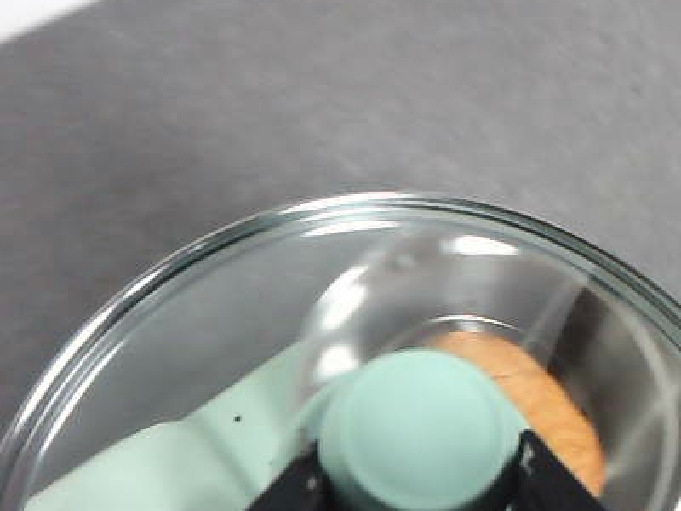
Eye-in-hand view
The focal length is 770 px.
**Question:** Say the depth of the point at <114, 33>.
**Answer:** 555 millimetres

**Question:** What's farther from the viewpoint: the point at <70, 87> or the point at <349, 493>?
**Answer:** the point at <70, 87>

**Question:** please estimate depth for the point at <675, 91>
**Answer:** 540 millimetres

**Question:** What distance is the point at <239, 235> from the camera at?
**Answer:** 178 millimetres

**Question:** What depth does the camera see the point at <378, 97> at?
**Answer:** 532 millimetres

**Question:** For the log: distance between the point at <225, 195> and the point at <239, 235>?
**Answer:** 320 millimetres

